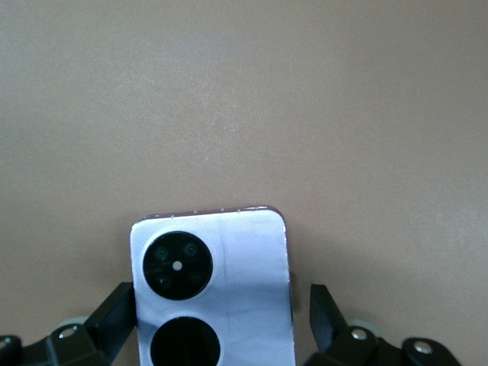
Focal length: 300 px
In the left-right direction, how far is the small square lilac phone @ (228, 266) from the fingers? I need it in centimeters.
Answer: right: 0.2 centimetres
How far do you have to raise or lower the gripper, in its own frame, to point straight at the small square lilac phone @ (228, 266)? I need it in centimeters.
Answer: up: 2.3 centimetres
